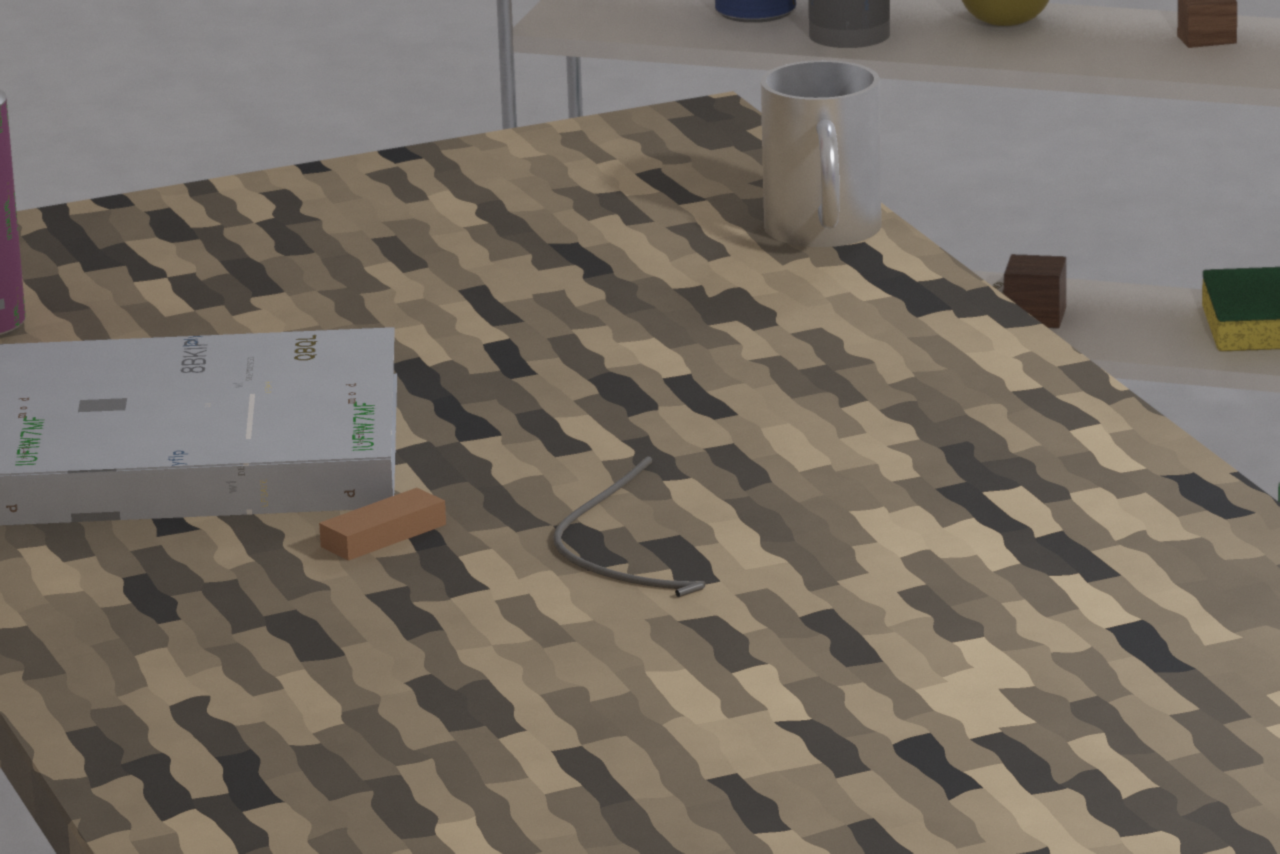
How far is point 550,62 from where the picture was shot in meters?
5.459

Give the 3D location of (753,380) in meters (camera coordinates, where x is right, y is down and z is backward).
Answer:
(0.059, -0.024, -2.591)

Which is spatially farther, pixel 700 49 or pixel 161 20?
pixel 161 20

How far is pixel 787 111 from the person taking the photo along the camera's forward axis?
2.738m

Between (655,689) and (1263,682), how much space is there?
10.78 inches

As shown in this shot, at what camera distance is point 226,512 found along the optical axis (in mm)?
2454

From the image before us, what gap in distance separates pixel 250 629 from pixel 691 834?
0.976 ft

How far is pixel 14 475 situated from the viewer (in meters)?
2.443

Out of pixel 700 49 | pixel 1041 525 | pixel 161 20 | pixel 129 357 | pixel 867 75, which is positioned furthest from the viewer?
pixel 161 20

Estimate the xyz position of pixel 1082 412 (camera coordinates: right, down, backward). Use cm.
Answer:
(22.5, -0.7, -253.8)

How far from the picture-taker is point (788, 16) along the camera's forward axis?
13.256 ft

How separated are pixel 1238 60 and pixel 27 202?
1.627 m

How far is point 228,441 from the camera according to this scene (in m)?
2.471

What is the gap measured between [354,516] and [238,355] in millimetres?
188

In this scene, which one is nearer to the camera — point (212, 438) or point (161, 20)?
point (212, 438)

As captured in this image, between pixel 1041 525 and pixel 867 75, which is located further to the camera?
pixel 867 75

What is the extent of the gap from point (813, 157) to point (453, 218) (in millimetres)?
218

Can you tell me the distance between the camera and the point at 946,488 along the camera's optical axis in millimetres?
2457

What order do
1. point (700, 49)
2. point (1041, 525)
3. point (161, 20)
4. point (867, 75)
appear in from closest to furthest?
point (1041, 525) < point (867, 75) < point (700, 49) < point (161, 20)

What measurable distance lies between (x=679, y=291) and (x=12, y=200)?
36.2 cm

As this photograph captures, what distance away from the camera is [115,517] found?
8.049 feet

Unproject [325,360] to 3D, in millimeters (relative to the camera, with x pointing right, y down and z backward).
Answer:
(-161, -34, -2563)

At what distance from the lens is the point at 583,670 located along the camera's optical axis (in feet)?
7.489
